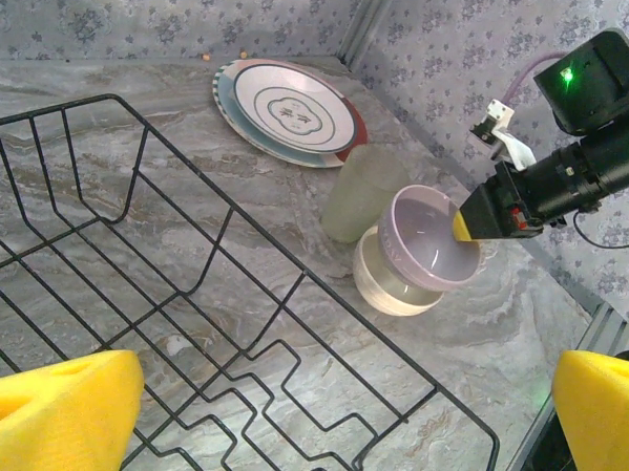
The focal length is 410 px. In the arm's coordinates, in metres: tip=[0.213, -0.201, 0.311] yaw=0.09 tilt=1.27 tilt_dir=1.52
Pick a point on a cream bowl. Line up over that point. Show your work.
Cream bowl: pixel (394, 287)
Going straight down, the gripper lands: below the image
Offset right in the image ≈ 0.159 m
Offset up in the image ≈ 0.226 m
Image right, in the arm's axes = (cos(yaw), sin(yaw)) = (cos(0.09), sin(0.09)) = (0.996, 0.090)
Image up, in the arm's axes = (-sin(yaw), cos(yaw)) = (-0.090, 0.996)
Move = offset right · image right + offset up · image up = 0.159 · (0.996, 0.090) + 0.226 · (-0.090, 0.996) = (0.138, 0.239) m
Target = tip + move = (0.213, -0.201) + (0.138, 0.239) = (0.351, 0.038) m
Distance to move = √(0.138² + 0.239²) = 0.276 m
Already lined up (within 0.02 m)? 0.276 ≥ 0.02, so no
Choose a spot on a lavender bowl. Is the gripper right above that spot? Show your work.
Lavender bowl: pixel (431, 252)
Going straight down, the gripper lands: below the image
Offset right in the image ≈ 0.190 m
Offset up in the image ≈ 0.261 m
Image right, in the arm's axes = (cos(yaw), sin(yaw)) = (cos(0.09), sin(0.09)) = (0.996, 0.090)
Image up, in the arm's axes = (-sin(yaw), cos(yaw)) = (-0.090, 0.996)
Move = offset right · image right + offset up · image up = 0.190 · (0.996, 0.090) + 0.261 · (-0.090, 0.996) = (0.166, 0.277) m
Target = tip + move = (0.213, -0.201) + (0.166, 0.277) = (0.379, 0.076) m
Distance to move = √(0.166² + 0.277²) = 0.323 m
Lined up (within 0.02 m)? 0.323 ≥ 0.02, so no
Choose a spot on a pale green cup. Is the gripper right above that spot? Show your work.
Pale green cup: pixel (362, 192)
Going straight down, the gripper lands: below the image
Offset right in the image ≈ 0.107 m
Offset up in the image ≈ 0.322 m
Image right, in the arm's axes = (cos(yaw), sin(yaw)) = (cos(0.09), sin(0.09)) = (0.996, 0.090)
Image up, in the arm's axes = (-sin(yaw), cos(yaw)) = (-0.090, 0.996)
Move = offset right · image right + offset up · image up = 0.107 · (0.996, 0.090) + 0.322 · (-0.090, 0.996) = (0.078, 0.330) m
Target = tip + move = (0.213, -0.201) + (0.078, 0.330) = (0.291, 0.129) m
Distance to move = √(0.078² + 0.330²) = 0.339 m
Lined up (within 0.02 m)? 0.339 ≥ 0.02, so no
